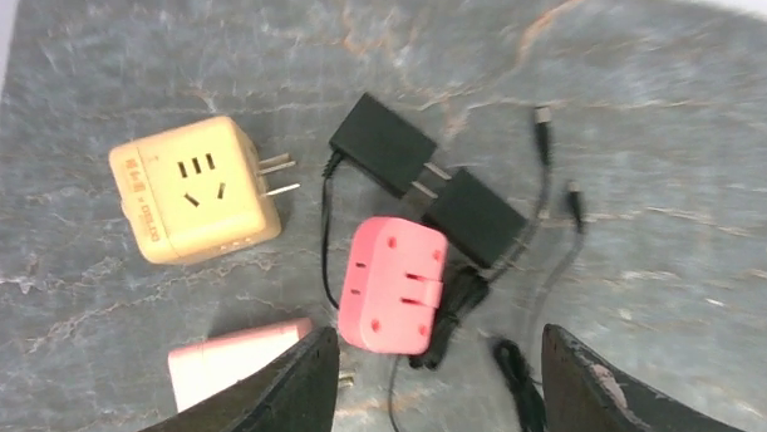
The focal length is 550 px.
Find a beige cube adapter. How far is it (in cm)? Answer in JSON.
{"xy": [198, 205], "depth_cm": 24.5}
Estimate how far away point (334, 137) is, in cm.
28.4
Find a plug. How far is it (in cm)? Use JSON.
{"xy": [391, 293], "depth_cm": 26.4}
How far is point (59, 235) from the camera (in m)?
0.290
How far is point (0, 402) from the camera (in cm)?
28.5
